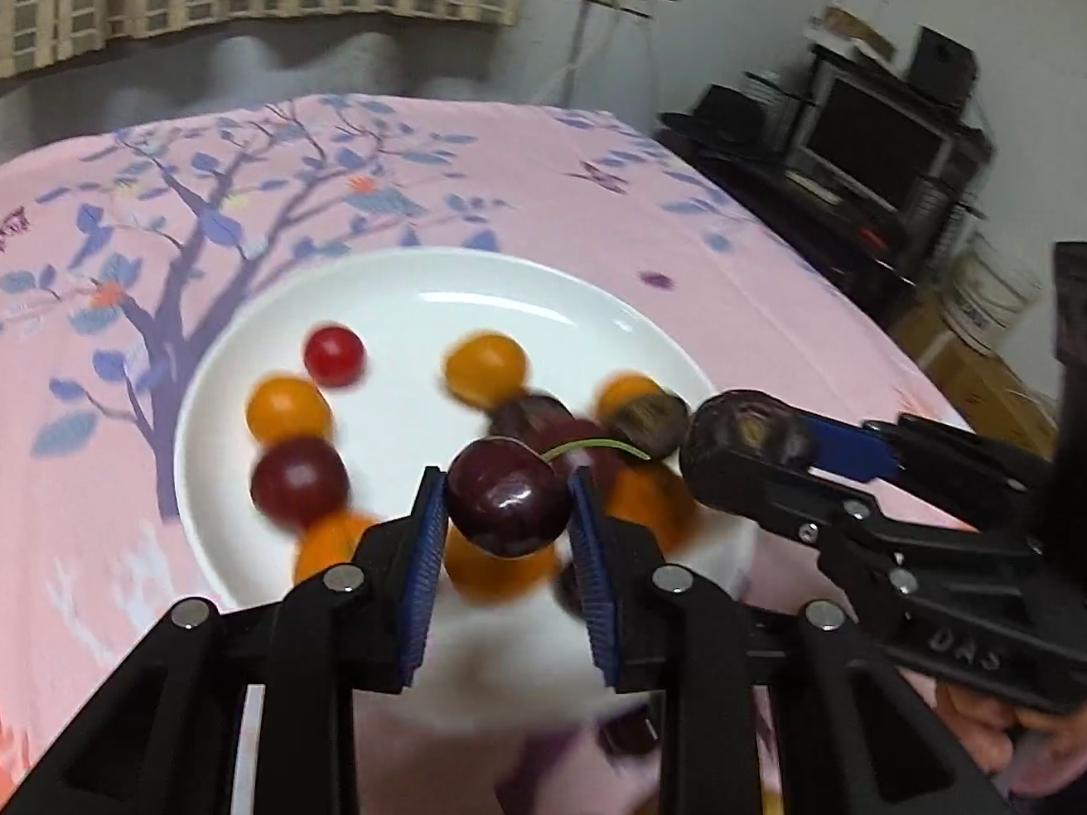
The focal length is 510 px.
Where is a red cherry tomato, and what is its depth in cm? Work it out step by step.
Pixel: (333, 356)
Opposite edges: (334, 325), (334, 388)
Apparent size = 388 - 325 = 63 px
Actual size ≈ 3.1 cm
Distance from the camera = focal length · actual size / apparent size = 510 · 3.1 / 63 = 25.1 cm
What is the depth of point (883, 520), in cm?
9.2
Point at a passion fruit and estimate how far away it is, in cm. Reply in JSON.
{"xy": [750, 443], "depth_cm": 13.8}
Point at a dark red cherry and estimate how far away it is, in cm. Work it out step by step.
Pixel: (509, 497)
Opposite edges: (458, 455), (551, 542)
Apparent size = √((551 - 458)² + (542 - 455)²) = 127 px
Actual size ≈ 3.0 cm
Distance from the camera = focal length · actual size / apparent size = 510 · 3.0 / 127 = 12.0 cm
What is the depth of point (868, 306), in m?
0.911
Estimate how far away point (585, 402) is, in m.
0.272
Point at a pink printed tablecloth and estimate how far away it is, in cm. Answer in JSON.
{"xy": [99, 277], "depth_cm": 26.5}
